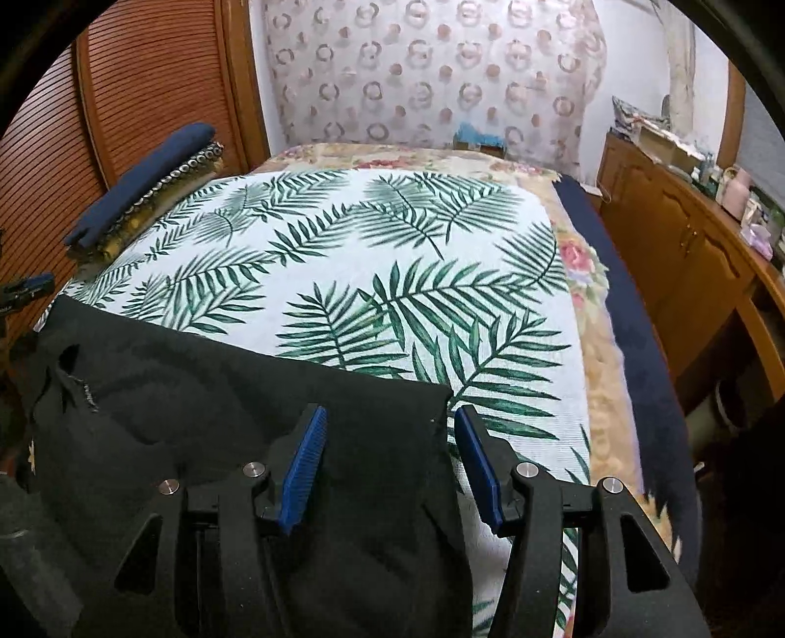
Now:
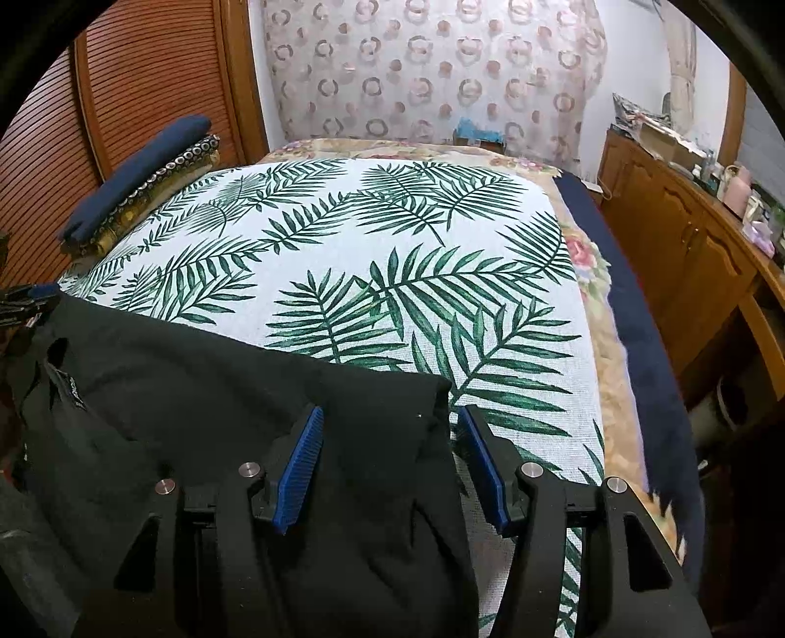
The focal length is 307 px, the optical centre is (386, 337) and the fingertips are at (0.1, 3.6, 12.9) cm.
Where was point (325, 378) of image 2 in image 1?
[330, 384]
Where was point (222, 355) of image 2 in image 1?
[233, 363]
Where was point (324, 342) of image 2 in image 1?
[331, 352]
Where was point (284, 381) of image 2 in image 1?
[291, 386]
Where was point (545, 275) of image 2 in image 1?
[539, 287]
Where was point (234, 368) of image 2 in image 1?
[244, 375]
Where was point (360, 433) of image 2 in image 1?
[368, 436]
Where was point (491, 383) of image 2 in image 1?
[485, 390]
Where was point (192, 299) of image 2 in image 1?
[203, 309]
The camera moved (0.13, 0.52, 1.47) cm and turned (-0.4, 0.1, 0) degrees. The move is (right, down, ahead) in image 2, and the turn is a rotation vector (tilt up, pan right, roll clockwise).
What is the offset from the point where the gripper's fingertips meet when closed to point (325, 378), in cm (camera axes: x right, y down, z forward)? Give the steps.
Same point in image 1: (330, 384)
Lens distortion: small
Corrected for the turn = (330, 384) rotated by (0.4, -0.1, 0) degrees = (330, 382)
Shift in x = 330 - 325 = 5 px, too small to triangulate
Depth ~ 13.9 cm
Right of the camera = (x - centre x) * depth / focal length = (325 - 386) * 13.9 / 307 = -2.8 cm
Down from the camera = (y - centre y) * depth / focal length = (378 - 337) * 13.9 / 307 = 1.9 cm
Offset = (right, down, depth) - fingertips = (-2.8, 1.9, 13.9) - (0.1, 3.6, 12.9) = (-2.9, -1.7, 1.0) cm
If I closed now, would that point be between the fingertips? maybe
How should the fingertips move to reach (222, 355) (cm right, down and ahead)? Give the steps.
Same point in image 1: (233, 363)
Lens distortion: too large to triangulate
Depth ~ 14.7 cm
Right of the camera ~ -8.7 cm
Down from the camera ~ 1.0 cm
Offset = (right, down, depth) - fingertips = (-8.7, 1.0, 14.7) - (0.1, 3.6, 12.9) = (-8.8, -2.6, 1.8) cm
If I closed now, would that point be between the fingertips? no
